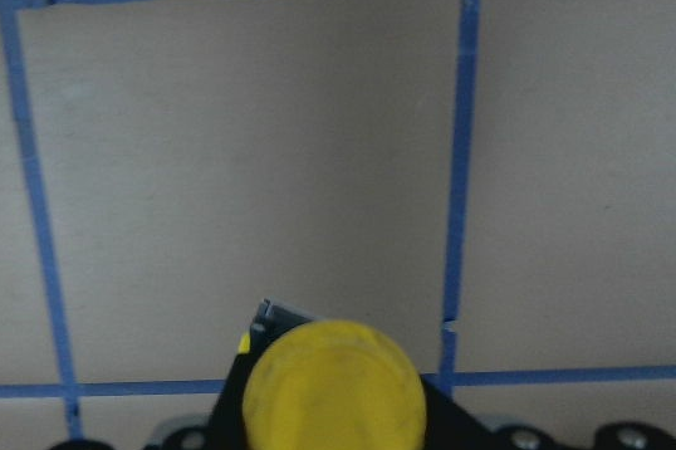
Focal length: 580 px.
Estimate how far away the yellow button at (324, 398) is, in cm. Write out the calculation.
Real size: about 3.6 cm
Edges: (244, 398), (424, 398)
Size in the image = 424 - 244 = 180 px
Distance from the camera = focal length * real size / size in the image = 580 * 3.6 / 180 = 11.6 cm
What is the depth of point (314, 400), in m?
0.113
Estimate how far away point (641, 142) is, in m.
0.313
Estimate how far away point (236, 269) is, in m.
0.346
